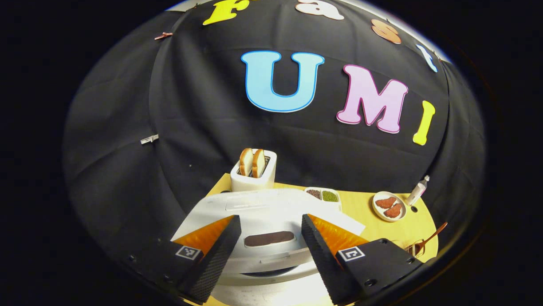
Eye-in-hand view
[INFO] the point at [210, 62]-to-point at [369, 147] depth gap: 77 mm
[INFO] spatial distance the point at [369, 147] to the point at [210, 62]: 810 mm
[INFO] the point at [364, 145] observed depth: 526 mm
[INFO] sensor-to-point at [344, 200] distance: 518 mm
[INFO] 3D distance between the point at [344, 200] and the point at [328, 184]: 135 mm
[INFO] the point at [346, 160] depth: 570 mm
